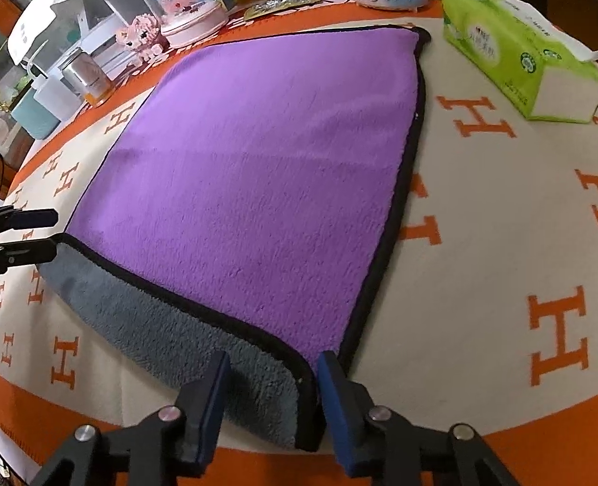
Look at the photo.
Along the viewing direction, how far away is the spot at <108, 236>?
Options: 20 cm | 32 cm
20 cm
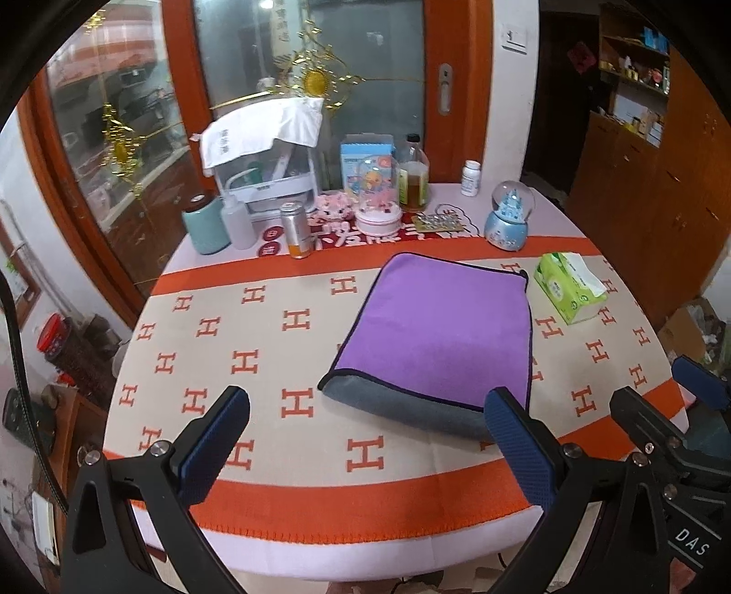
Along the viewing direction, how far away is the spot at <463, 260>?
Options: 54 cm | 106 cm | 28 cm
54 cm
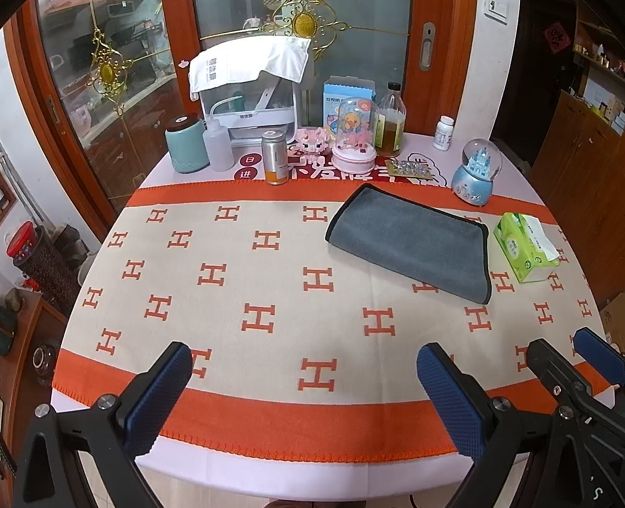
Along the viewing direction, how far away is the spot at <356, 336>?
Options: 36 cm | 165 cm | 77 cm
36 cm
